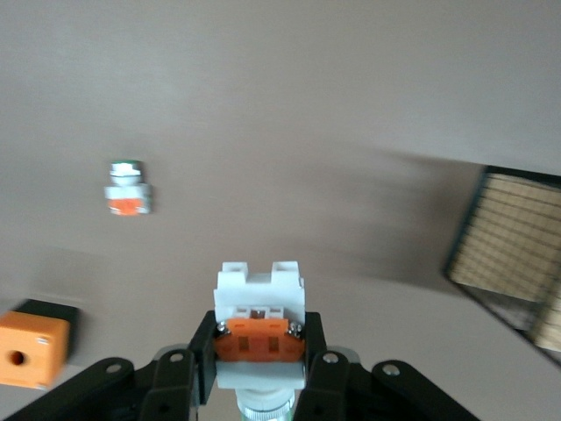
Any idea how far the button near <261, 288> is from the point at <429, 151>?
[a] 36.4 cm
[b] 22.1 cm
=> [a]
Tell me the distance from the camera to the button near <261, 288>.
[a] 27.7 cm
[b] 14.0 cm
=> [b]
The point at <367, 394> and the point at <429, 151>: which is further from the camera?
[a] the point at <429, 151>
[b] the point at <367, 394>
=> [a]
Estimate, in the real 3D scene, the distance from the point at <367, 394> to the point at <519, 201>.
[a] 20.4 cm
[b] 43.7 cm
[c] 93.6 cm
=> [b]
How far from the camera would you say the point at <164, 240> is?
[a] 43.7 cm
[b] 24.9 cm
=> [a]
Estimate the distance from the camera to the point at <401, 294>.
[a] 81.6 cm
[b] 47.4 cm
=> [b]
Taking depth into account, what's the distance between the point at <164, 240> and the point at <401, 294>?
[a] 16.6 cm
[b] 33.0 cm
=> [b]
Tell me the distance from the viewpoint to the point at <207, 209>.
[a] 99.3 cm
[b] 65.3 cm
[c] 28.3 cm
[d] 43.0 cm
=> [d]
